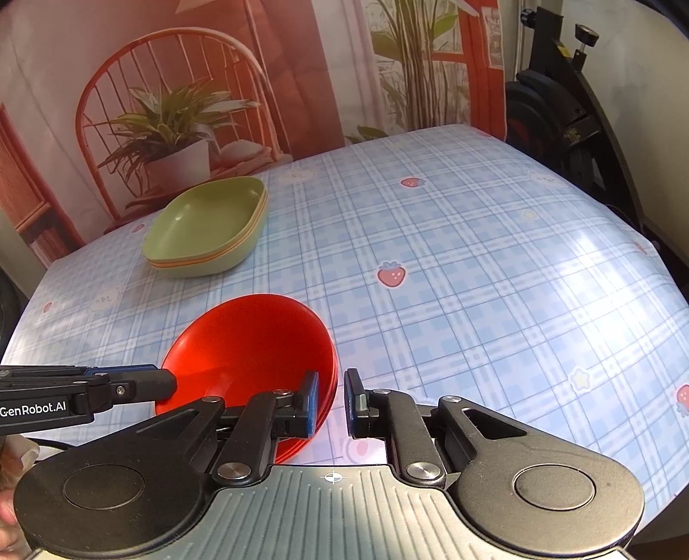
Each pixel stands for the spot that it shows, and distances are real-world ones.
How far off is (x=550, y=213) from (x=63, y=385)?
44.0 centimetres

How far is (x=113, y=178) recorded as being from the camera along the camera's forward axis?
1.766 ft

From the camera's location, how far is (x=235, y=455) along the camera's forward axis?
0.200 feet

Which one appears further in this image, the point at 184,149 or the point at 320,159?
the point at 184,149

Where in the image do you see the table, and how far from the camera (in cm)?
[474, 280], 26.0 cm

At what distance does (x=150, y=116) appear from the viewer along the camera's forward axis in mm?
471

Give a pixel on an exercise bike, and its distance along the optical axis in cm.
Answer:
(560, 108), 47.9 cm

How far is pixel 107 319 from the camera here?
1.112ft

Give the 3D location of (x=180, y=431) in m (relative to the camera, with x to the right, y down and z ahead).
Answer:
(-0.041, 0.036, 0.076)

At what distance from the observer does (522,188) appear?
33.0 centimetres

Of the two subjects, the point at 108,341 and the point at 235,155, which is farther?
the point at 235,155

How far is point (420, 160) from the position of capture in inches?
16.31

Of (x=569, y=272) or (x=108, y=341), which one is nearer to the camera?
(x=569, y=272)

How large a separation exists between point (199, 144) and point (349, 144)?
12.13 inches

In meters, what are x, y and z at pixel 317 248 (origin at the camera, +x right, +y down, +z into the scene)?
(-0.014, -0.054, 0.331)

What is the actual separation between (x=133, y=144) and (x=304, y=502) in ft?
2.269

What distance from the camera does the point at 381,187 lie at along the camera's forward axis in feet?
1.265

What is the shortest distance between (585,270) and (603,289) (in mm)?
27

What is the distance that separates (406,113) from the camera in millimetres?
578
